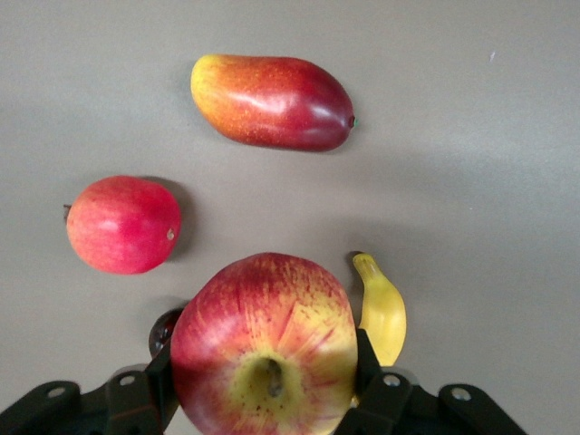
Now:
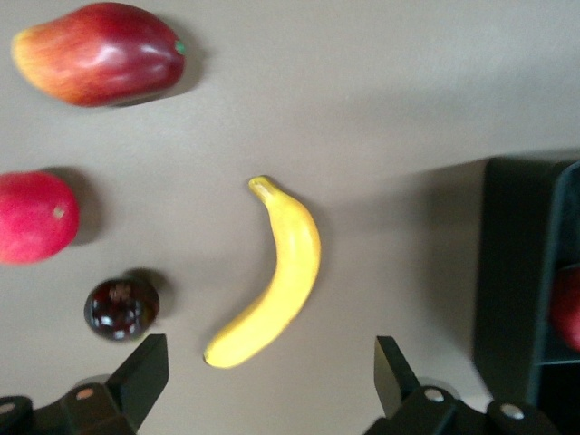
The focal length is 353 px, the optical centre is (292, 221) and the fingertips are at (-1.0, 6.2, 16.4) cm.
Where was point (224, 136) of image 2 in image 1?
[347, 207]
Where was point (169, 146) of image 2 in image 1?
[293, 198]
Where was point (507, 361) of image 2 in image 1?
out of view
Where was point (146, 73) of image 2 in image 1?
[317, 135]
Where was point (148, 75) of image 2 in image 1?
[317, 137]
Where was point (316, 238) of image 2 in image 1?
[404, 328]
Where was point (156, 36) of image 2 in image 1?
[341, 107]
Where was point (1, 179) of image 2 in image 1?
[125, 185]
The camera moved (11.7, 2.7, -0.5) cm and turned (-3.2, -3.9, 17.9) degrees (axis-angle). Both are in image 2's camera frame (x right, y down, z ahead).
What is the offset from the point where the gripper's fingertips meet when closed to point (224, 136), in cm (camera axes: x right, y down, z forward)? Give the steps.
In image 1: (347, 207)
Lens distortion: small
With the camera's turn undone = (347, 207) rotated by (3.2, 3.9, -17.9) degrees = (362, 167)
Disparity in x = 362 - 224 = 138 px
Pixels from centre = 362 - 292 = 70 px
Depth = (focal length * move right - pixels from centre * move ahead) / disparity = (353 * 11.7 - 70 * (-0.5)) / 138 = (4130.1 - (-35)) / 138 = 4165.1 / 138 = 30.2 cm
Right of the camera = (x - centre x) * depth / focal length = (224 - 292) * 30.2 / 353 = -5.8 cm
Down from the camera = (y - centre y) * depth / focal length = (136 - 221) * 30.2 / 353 = -7.3 cm
Offset = (right, down, depth) - fingertips = (-5.8, -7.3, 30.2) - (-1.0, 6.2, 16.4) = (-4.8, -13.5, 13.8) cm
Would the fingertips close on that exact spot? no
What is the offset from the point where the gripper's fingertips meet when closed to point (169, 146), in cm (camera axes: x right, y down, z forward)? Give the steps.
In image 1: (293, 198)
Lens distortion: small
With the camera's turn undone = (293, 198) rotated by (3.2, 3.9, -17.9) degrees = (307, 175)
Disparity in x = 307 - 169 = 138 px
Pixels from centre = 307 - 292 = 15 px
Depth = (focal length * move right - pixels from centre * move ahead) / disparity = (353 * 11.7 - 15 * (-0.5)) / 138 = (4130.1 - (-7.5)) / 138 = 4137.6 / 138 = 30.0 cm
Right of the camera = (x - centre x) * depth / focal length = (169 - 292) * 30.0 / 353 = -10.5 cm
Down from the camera = (y - centre y) * depth / focal length = (146 - 221) * 30.0 / 353 = -6.4 cm
Offset = (right, down, depth) - fingertips = (-10.5, -6.4, 30.0) - (-1.0, 6.2, 16.4) = (-9.5, -12.6, 13.6) cm
Would the fingertips close on that exact spot? no
